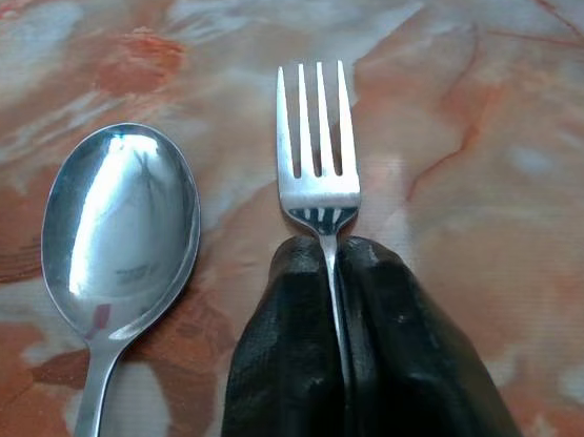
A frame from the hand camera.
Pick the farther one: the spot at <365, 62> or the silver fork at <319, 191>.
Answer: The spot at <365, 62>
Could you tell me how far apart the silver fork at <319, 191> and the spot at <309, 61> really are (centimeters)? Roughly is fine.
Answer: 6 cm
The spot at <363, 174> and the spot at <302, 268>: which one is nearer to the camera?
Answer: The spot at <302, 268>
